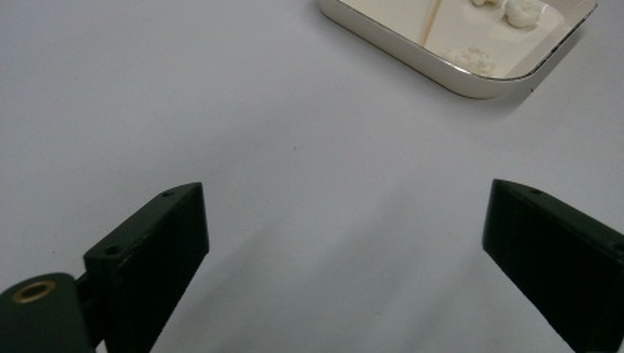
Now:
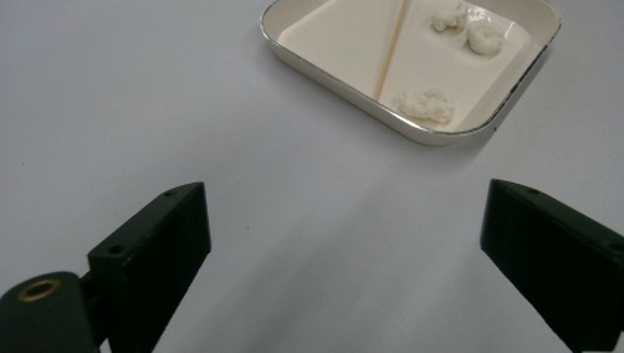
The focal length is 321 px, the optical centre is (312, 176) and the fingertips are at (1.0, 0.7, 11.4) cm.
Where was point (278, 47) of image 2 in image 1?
[328, 0]
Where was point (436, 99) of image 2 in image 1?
[479, 54]
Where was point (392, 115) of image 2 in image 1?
[438, 60]
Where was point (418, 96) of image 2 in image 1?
[462, 50]
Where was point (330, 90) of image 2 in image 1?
[375, 42]
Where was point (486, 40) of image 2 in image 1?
[524, 13]
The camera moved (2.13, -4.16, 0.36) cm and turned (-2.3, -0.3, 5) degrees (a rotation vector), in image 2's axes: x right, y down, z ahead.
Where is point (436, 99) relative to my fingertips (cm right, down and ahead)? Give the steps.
Match in image 1: (479, 54)
Lens distortion: small
Corrected for the turn = (479, 54) rotated by (2.3, 0.3, -5) degrees = (472, 24)
Shift in y = 24 - 99 = -75 px
Pixels from centre = 24 - 176 = -152 px
Depth = (focal length × move down - pixels from centre × move ahead) / shift = (321 × (-4.16) - (-152) × 0.36) / (-75) = (-1335.36 - (-54.72)) / (-75) = -1280.64 / (-75) = 17.1 cm
Right of the camera = (x - centre x) × depth / focal length = (436 - 312) × 17.1 / 321 = 6.6 cm
Down from the camera = (y - centre y) × depth / focal length = (99 - 176) × 17.1 / 321 = -4.1 cm
From the fingertips = (right, down, depth) - fingertips = (6.6, -4.1, 17.1) - (1.0, 0.7, 11.4) = (5.6, -4.8, 5.7) cm
Between the fingers? no
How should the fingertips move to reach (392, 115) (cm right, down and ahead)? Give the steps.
Match in image 1: (438, 60)
Lens distortion: small
Corrected for the turn = (438, 60) rotated by (2.3, 0.3, -5) degrees = (431, 34)
Shift in y = 34 - 115 = -81 px
Pixels from centre = 34 - 176 = -142 px
Depth = (focal length × move down - pixels from centre × move ahead) / shift = (321 × (-4.16) - (-142) × 0.36) / (-81) = (-1335.36 - (-51.12)) / (-81) = -1284.24 / (-81) = 15.9 cm
Right of the camera = (x - centre x) × depth / focal length = (392 - 312) × 15.9 / 321 = 4.0 cm
Down from the camera = (y - centre y) × depth / focal length = (115 - 176) × 15.9 / 321 = -3.0 cm
From the fingertips = (right, down, depth) - fingertips = (4.0, -3.0, 15.9) - (1.0, 0.7, 11.4) = (3.0, -3.7, 4.5) cm
Between the fingers? no
